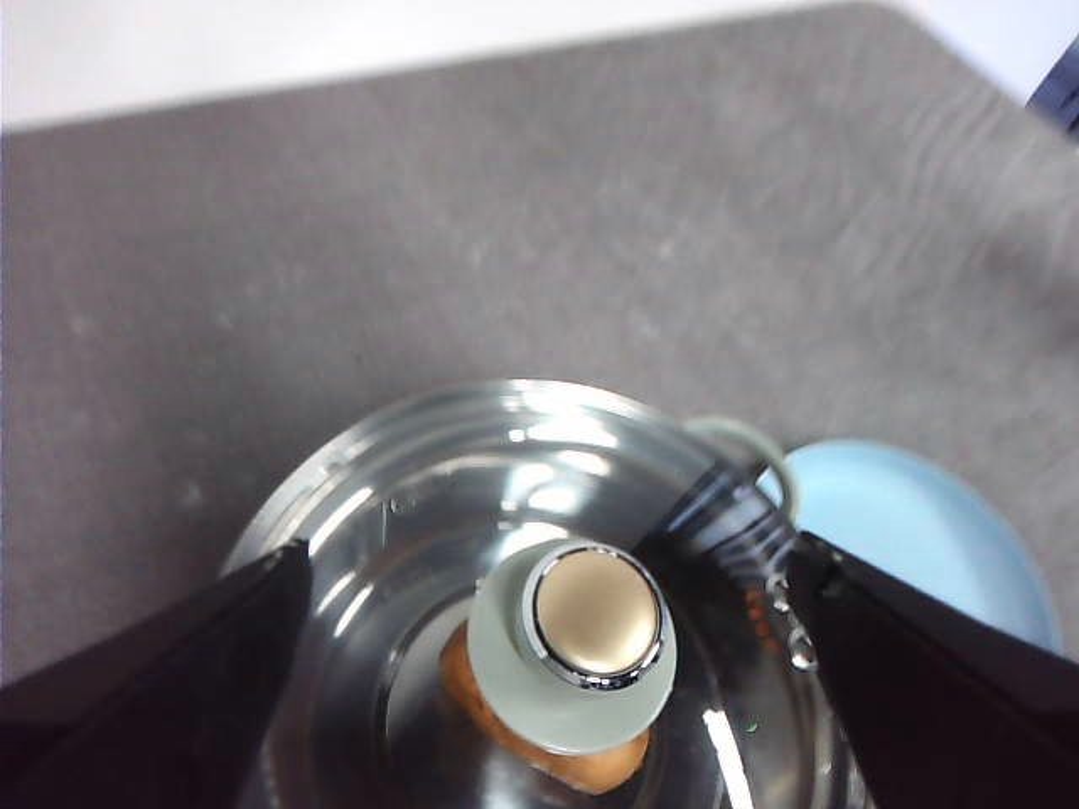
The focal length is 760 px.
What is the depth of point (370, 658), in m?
0.325
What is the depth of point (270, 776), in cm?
26.0
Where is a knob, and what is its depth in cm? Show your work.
Location: (574, 649)
Edges: (572, 541), (572, 754)
Apparent span = 754 - 541 = 213 px
Physical span: about 6.3 cm
Distance = focal length * physical span / apparent span = 760 * 6.3 / 213 = 22.5 cm
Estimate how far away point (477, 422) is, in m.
0.337
